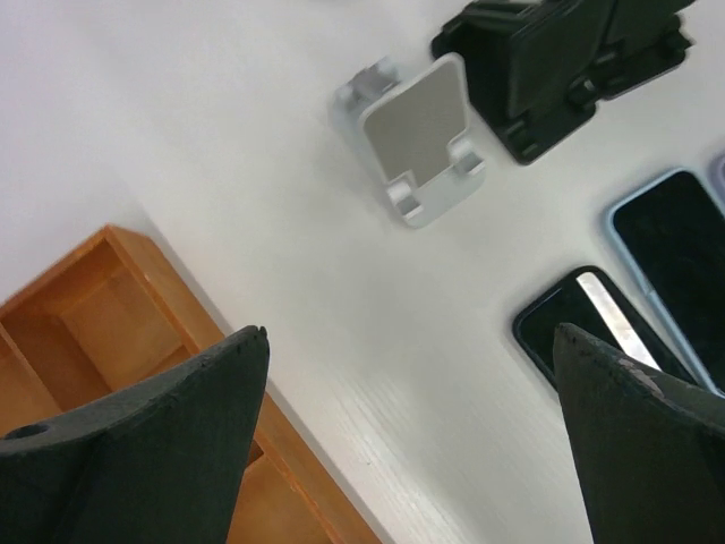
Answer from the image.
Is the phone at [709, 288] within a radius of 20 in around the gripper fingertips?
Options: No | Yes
Yes
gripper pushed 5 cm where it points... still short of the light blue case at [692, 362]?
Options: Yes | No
Yes
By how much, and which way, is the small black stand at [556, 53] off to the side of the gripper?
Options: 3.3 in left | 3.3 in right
3.3 in right
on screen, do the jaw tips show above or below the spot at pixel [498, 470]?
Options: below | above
above
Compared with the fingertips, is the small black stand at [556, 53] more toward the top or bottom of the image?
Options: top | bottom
top
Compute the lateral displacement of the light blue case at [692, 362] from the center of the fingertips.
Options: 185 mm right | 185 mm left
185 mm right
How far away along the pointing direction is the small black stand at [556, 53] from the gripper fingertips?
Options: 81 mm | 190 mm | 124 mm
190 mm
